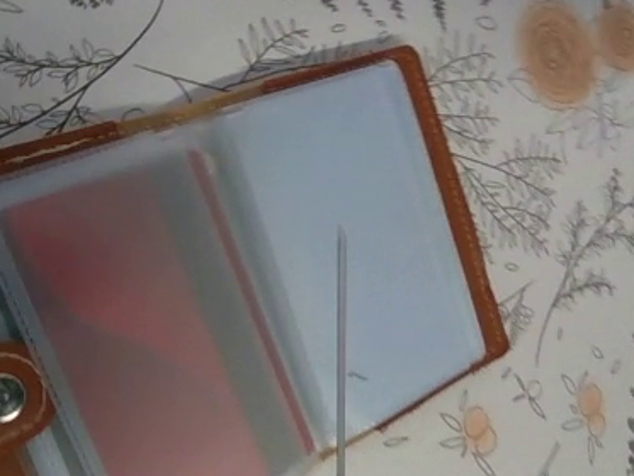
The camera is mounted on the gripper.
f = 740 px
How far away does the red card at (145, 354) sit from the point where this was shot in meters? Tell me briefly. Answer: Somewhere near 0.168 meters.
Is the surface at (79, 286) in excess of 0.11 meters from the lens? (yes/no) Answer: Yes.
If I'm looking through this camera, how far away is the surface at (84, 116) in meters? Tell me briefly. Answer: I'd estimate 0.182 meters.
